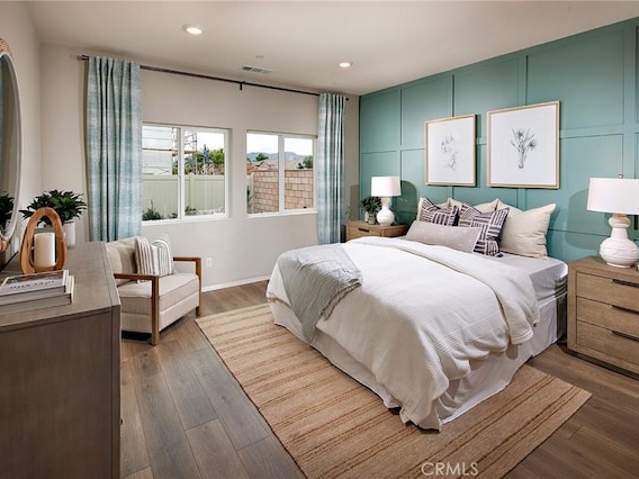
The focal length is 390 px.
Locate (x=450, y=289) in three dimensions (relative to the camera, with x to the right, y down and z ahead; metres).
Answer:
(0.83, 0.32, 2.42)

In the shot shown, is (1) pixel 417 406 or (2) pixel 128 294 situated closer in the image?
(1) pixel 417 406

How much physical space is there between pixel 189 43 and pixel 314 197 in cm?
266

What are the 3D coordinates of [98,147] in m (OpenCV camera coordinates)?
(-2.17, -0.90, 3.92)

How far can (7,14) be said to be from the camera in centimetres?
226

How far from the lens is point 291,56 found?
13.1ft

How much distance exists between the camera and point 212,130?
4.80 m

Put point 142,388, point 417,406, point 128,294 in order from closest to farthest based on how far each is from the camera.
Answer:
point 417,406 → point 142,388 → point 128,294

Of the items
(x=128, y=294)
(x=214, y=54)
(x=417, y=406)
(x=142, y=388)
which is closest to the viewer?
(x=417, y=406)

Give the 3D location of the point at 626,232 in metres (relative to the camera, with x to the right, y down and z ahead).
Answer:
(2.35, -0.06, 2.89)

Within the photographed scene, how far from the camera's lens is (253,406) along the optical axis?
2.39 m

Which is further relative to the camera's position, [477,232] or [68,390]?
[477,232]

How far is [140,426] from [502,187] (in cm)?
375

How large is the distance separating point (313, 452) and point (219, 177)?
3.70 metres

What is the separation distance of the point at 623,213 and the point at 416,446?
2.19 meters

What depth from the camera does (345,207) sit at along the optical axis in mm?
5848

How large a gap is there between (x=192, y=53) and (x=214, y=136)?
1075 millimetres

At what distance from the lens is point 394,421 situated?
2.21 m

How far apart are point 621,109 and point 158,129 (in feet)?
14.7

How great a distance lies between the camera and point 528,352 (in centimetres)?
283

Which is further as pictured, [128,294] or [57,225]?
[128,294]

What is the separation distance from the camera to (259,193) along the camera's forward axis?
17.2ft

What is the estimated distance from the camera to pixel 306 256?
330cm
